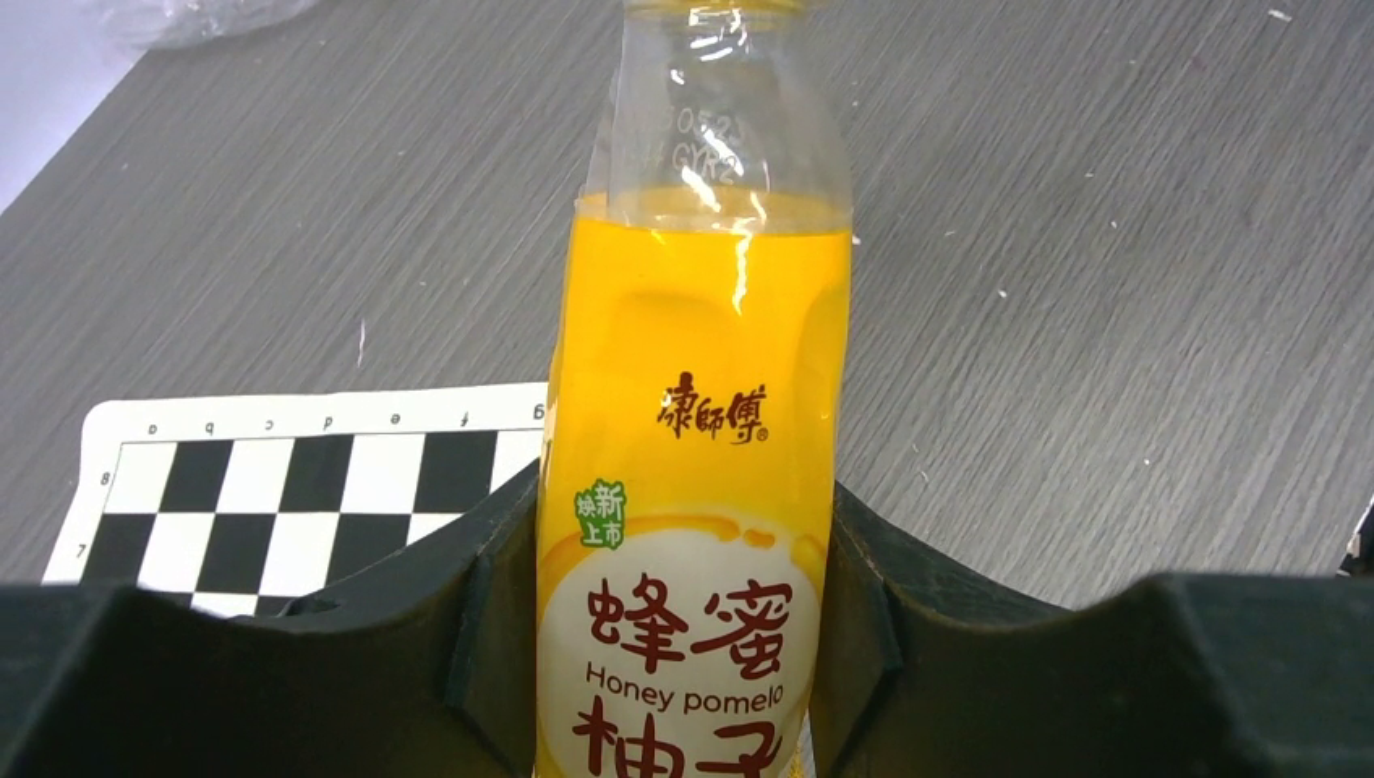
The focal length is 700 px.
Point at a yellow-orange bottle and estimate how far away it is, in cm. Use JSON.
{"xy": [699, 355], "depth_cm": 8.7}
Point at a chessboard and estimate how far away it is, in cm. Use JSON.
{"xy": [255, 493], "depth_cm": 33.0}
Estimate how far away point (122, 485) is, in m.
0.354
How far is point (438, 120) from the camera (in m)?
0.381
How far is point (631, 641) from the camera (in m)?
0.095
